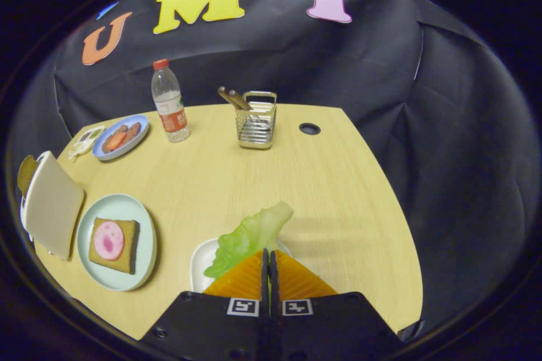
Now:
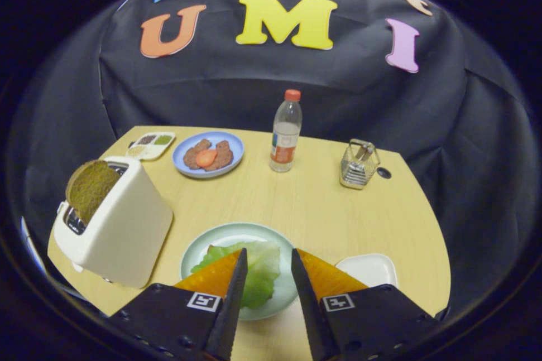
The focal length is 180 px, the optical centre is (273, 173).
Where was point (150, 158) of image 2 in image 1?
[83, 151]
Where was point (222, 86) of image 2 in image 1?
[145, 73]
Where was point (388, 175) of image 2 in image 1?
[315, 131]
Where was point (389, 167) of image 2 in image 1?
[320, 123]
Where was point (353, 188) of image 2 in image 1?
[254, 148]
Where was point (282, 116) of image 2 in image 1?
[157, 85]
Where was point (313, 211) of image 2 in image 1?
[193, 179]
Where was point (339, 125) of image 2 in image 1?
[266, 88]
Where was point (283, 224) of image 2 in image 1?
[158, 195]
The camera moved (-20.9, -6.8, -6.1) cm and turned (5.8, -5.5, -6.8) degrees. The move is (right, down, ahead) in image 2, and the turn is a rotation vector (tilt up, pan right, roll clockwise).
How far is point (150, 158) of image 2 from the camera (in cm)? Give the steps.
Match in image 1: (83, 151)
Lens distortion: too large to triangulate
Estimated depth ~ 44.4 cm
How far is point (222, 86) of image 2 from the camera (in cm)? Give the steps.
Match in image 1: (145, 73)
Lens distortion: too large to triangulate
Estimated depth ~ 60.9 cm
